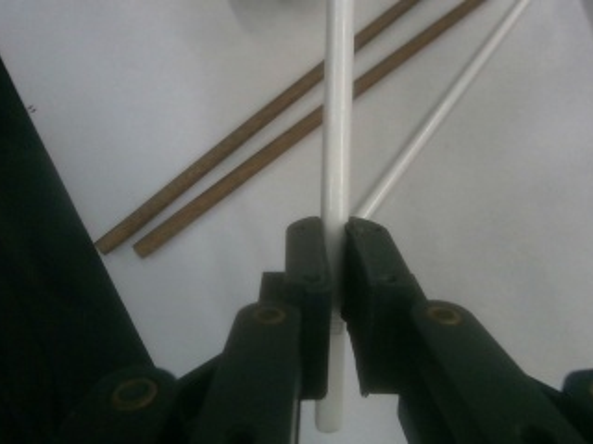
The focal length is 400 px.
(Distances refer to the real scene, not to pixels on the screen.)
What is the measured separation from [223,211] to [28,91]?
0.294 ft

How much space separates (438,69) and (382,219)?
0.231ft

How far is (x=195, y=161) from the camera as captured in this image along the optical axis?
0.542 ft

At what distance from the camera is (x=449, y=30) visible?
17.6cm

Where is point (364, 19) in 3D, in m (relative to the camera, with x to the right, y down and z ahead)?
(0.029, -0.087, 0.172)

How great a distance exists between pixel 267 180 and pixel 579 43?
15.6 cm

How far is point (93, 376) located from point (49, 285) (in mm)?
48

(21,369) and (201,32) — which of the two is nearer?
(201,32)

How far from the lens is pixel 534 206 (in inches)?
7.24

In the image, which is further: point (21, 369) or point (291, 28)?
point (21, 369)

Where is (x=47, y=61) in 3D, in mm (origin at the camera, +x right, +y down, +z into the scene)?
(-99, -64, 159)

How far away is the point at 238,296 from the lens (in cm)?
17.1

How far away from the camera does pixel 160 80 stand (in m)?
0.164

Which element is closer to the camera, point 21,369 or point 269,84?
point 269,84

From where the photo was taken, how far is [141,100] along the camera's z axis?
16.3 centimetres

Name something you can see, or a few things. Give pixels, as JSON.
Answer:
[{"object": "white chopstick", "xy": [336, 111]}]

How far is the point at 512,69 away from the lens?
18.0cm

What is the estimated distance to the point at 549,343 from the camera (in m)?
0.188
